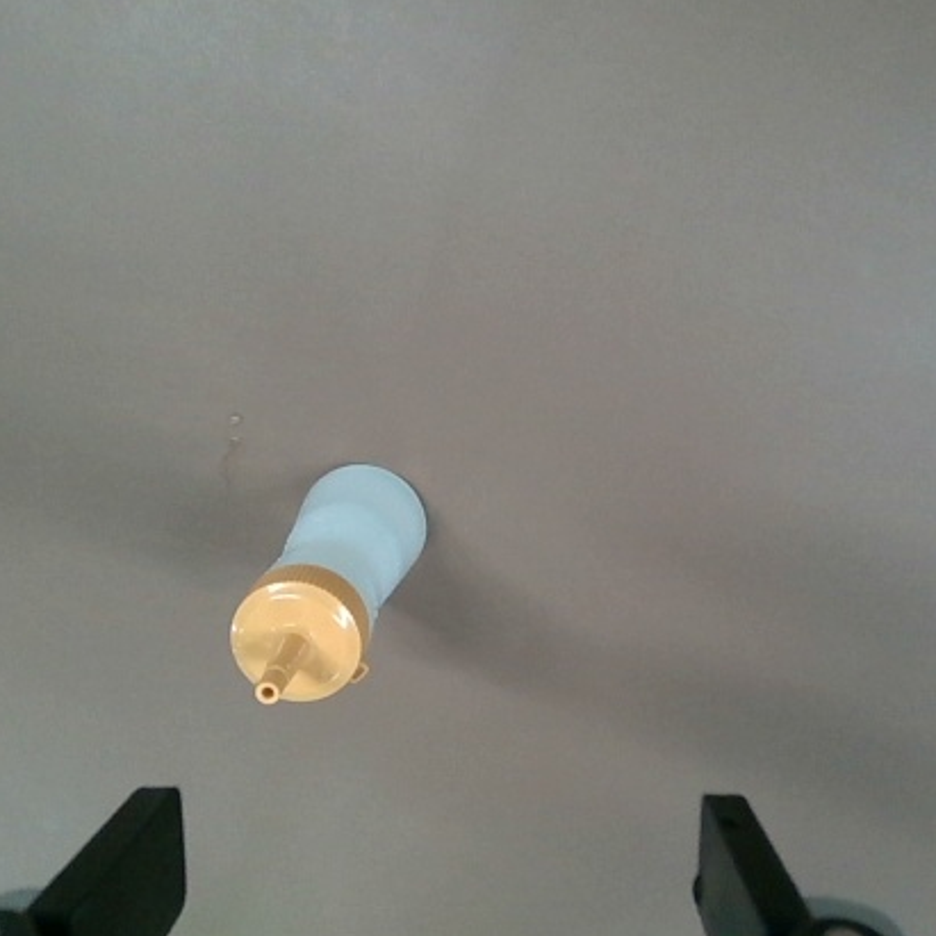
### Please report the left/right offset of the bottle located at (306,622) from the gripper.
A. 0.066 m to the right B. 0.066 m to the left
B. 0.066 m to the left

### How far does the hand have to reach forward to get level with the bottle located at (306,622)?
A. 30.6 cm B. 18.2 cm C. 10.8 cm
B. 18.2 cm

